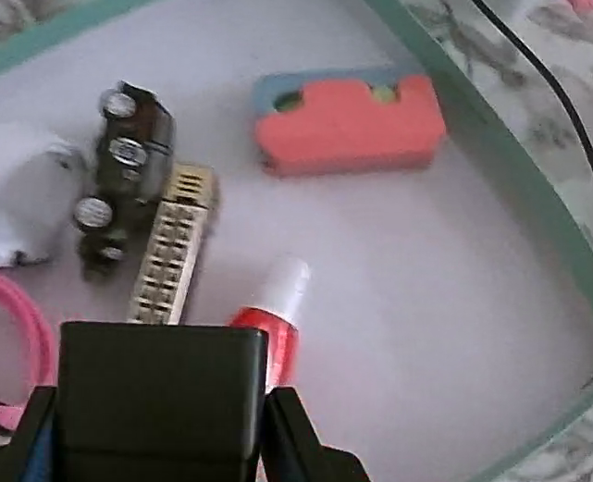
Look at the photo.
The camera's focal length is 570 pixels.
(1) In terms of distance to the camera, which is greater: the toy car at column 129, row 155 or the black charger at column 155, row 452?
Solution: The farther one is the toy car.
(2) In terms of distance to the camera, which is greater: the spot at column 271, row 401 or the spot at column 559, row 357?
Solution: The farther one is the spot at column 559, row 357.
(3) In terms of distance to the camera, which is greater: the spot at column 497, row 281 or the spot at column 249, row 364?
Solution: The farther one is the spot at column 497, row 281.
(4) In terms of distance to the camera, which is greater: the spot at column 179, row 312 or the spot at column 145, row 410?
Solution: The farther one is the spot at column 179, row 312.
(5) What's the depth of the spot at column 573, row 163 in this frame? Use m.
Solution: 0.228 m or so.
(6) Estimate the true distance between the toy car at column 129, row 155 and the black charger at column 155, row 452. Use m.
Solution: Best guess: 0.117 m.
